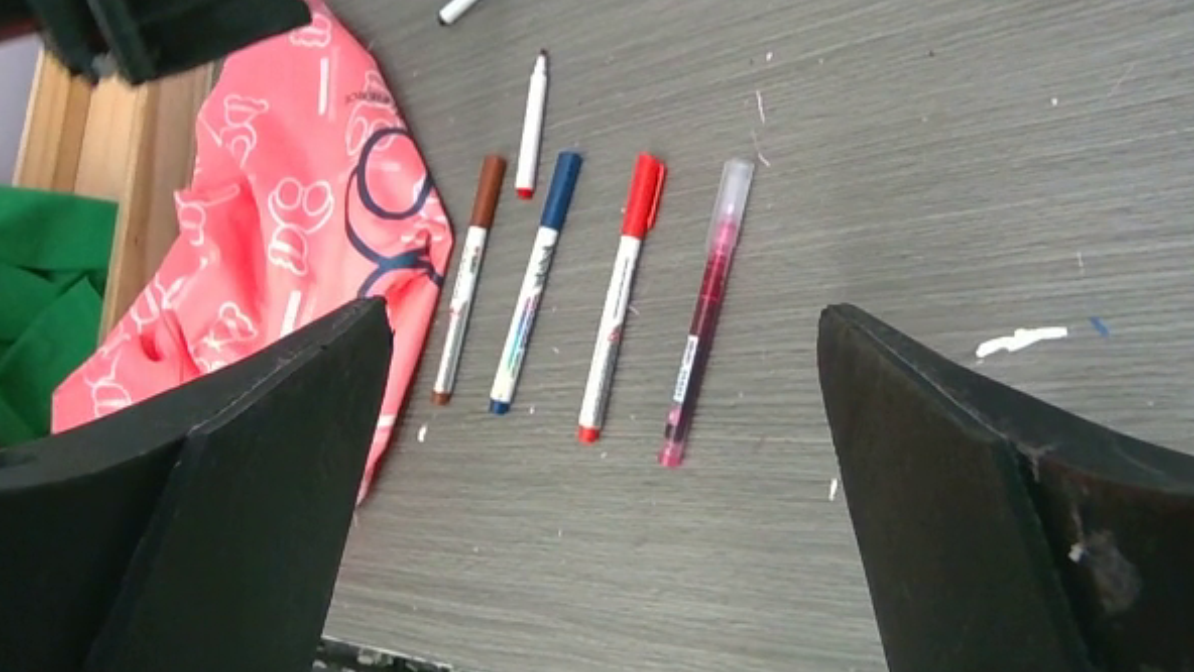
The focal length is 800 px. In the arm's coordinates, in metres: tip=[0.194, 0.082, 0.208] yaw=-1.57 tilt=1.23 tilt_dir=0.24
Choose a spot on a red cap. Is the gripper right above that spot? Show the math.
Red cap: pixel (648, 176)
Spot straight below the gripper: (894, 387)
Error right in the image ≈ -0.104 m
Error up in the image ≈ 0.105 m
Image right, in the arm's axes = (cos(yaw), sin(yaw)) = (cos(-1.57), sin(-1.57)) = (0.001, -1.000)
Image up, in the arm's axes = (-sin(yaw), cos(yaw)) = (1.000, 0.001)
Move = error right × image right + error up × image up = -0.104 × (0.001, -1.000) + 0.105 × (1.000, 0.001) = (0.105, 0.104) m
Goal = tip + move = (0.194, 0.082) + (0.105, 0.104) = (0.299, 0.186) m
Length of the move = √(0.105² + 0.104²) = 0.148 m
Lined up (within 0.02 m)? 0.148 ≥ 0.02, so no
